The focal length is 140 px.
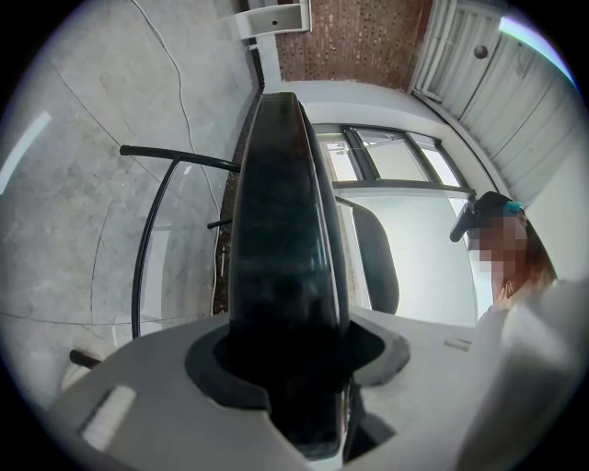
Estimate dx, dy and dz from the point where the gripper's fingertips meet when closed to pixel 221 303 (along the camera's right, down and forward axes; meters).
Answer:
(-0.322, 0.223, 0.404)

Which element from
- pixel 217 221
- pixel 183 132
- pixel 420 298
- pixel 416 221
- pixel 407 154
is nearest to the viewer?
pixel 183 132

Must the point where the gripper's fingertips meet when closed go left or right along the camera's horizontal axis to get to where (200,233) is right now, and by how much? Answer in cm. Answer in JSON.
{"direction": "left", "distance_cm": 38.7}

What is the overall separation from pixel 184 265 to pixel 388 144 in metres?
2.113

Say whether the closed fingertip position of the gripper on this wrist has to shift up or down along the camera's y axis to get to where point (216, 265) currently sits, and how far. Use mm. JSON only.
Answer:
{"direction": "down", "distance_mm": 69}

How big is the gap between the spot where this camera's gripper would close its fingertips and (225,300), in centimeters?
55.3

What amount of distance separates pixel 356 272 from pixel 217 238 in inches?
32.81

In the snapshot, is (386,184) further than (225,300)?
Yes

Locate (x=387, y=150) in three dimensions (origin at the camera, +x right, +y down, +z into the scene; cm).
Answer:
(105.5, -100.5, 126.6)

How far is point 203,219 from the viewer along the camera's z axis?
0.516 m

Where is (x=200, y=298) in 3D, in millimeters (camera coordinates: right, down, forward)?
(-362, 230, 441)

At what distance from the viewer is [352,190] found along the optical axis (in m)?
0.953

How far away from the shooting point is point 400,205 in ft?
3.183

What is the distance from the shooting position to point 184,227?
40.5cm

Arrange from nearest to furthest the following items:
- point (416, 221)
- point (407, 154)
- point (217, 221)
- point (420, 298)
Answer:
point (217, 221)
point (420, 298)
point (416, 221)
point (407, 154)

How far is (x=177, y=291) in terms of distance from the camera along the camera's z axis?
0.341 m

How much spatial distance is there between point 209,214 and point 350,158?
53.08 inches

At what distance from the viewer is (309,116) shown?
3.733 feet

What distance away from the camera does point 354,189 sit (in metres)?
0.932

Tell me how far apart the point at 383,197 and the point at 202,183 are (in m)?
1.227

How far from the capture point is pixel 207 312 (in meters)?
0.464

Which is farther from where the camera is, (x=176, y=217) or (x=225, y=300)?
(x=225, y=300)

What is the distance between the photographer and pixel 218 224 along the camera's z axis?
1.877 ft

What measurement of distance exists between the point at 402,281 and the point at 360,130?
154.4 cm

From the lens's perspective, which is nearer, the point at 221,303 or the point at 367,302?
the point at 221,303

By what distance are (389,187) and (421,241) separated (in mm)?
493

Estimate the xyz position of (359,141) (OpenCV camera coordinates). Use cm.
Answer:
(62.3, -95.1, 113.3)
